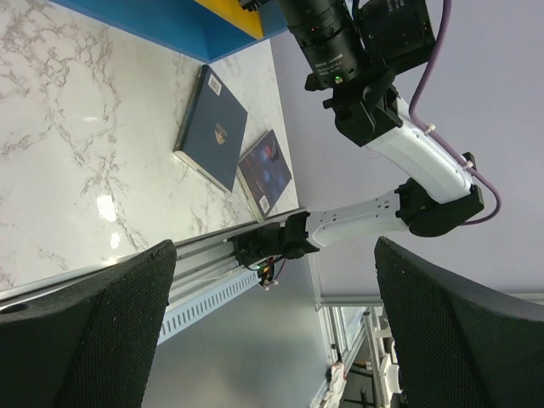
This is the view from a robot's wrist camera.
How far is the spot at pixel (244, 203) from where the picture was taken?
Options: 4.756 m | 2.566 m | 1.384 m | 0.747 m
0.747 m
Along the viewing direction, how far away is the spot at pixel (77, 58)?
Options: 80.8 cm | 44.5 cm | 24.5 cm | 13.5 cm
44.5 cm
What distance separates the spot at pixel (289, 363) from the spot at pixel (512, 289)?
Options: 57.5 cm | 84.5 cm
57.5 cm
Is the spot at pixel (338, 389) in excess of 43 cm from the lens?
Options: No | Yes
Yes
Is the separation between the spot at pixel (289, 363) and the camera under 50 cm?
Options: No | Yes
No
